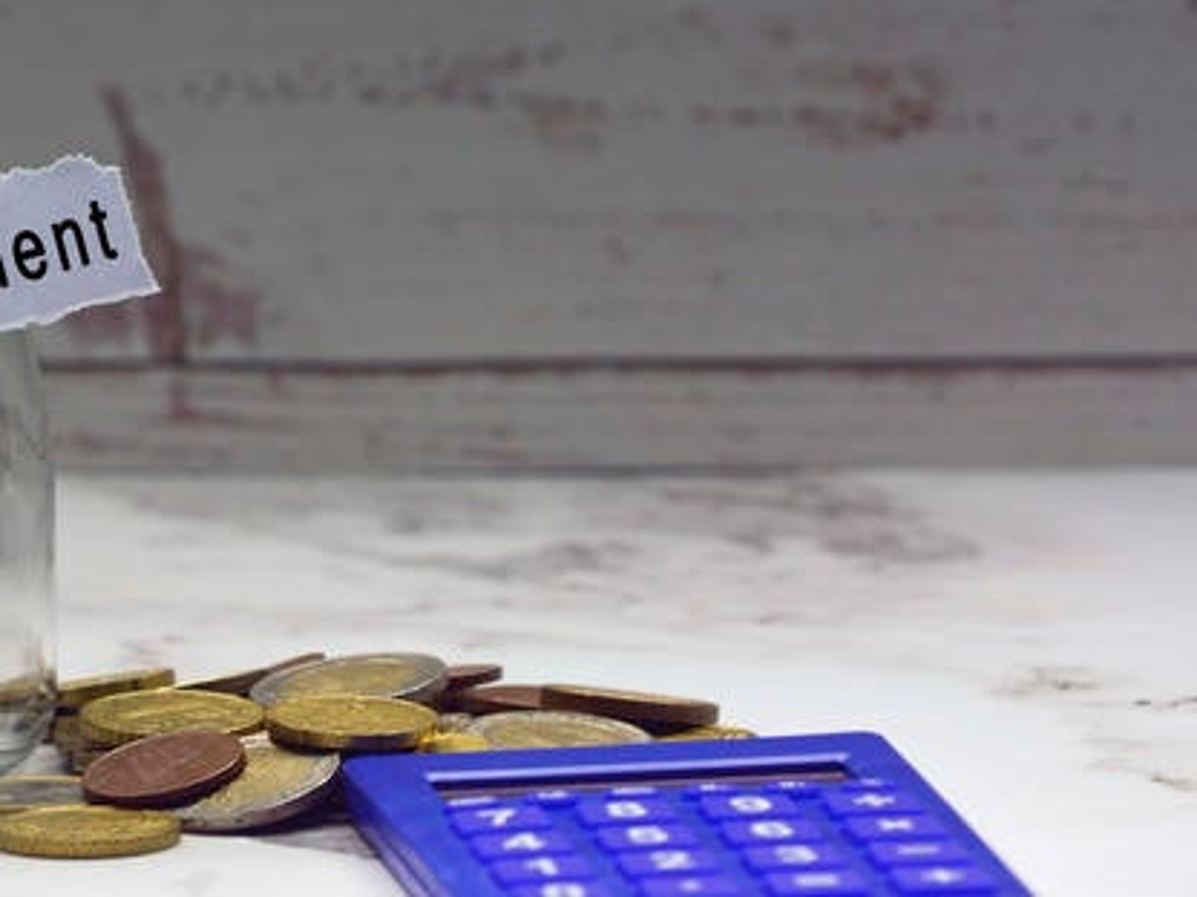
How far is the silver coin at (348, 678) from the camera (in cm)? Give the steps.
Opposite edges: (254, 685), (448, 683)
Real span ~ 2.7 cm
Apparent span = sqrt((448 - 254)**2 + (685 - 683)**2) = 194 px
Focal length ~ 5760 px
Depth = focal length * real span / apparent span = 5760 * 2.7 / 194 = 80.2 cm
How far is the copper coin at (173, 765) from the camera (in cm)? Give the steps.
Opposite edges: (81, 786), (246, 757)
Real span ~ 2.2 cm
Apparent span = sqrt((246 - 81)**2 + (786 - 757)**2) = 168 px
Depth = focal length * real span / apparent span = 5760 * 2.2 / 168 = 75.4 cm
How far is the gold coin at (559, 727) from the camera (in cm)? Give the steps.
Opposite edges: (468, 731), (635, 726)
Real span ~ 2.3 cm
Apparent span = sqrt((635 - 468)**2 + (731 - 726)**2) = 167 px
Depth = focal length * real span / apparent span = 5760 * 2.3 / 167 = 79.3 cm
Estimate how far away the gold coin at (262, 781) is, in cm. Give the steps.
Opposite edges: (181, 808), (330, 795)
Real span ~ 1.9 cm
Apparent span = sqrt((330 - 181)**2 + (808 - 795)**2) = 150 px
Depth = focal length * real span / apparent span = 5760 * 1.9 / 150 = 73.0 cm
